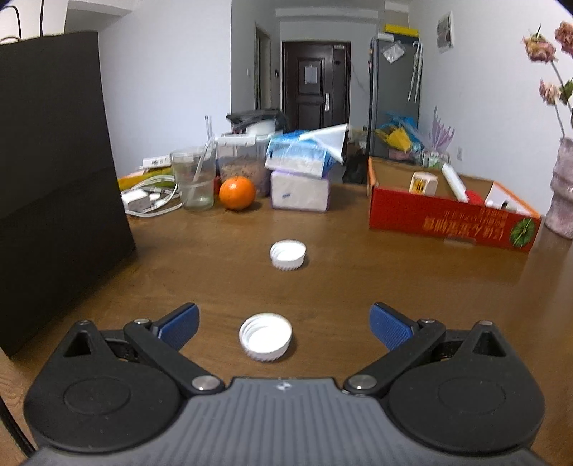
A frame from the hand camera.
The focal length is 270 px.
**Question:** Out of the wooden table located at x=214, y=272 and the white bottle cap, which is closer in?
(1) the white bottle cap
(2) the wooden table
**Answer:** 1

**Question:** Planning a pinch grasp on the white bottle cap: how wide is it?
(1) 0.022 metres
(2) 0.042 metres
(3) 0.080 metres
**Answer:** 2

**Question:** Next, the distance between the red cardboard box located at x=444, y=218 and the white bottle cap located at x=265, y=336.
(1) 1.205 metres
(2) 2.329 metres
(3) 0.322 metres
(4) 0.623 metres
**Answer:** 3

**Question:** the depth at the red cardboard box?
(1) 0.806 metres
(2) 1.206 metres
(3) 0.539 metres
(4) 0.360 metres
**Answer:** 4

